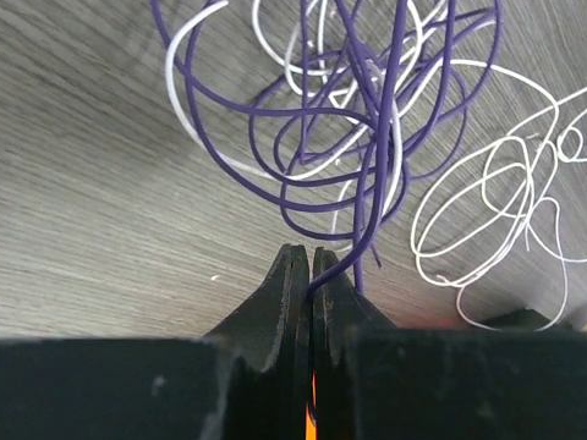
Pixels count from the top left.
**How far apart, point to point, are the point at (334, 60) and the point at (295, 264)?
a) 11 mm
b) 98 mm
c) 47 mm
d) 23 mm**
b

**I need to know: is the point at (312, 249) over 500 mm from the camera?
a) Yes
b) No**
b

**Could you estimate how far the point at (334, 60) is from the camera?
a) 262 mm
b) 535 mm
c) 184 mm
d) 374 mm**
c

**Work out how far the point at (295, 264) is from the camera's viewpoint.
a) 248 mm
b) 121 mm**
b

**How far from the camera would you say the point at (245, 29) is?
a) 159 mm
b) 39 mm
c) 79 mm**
a

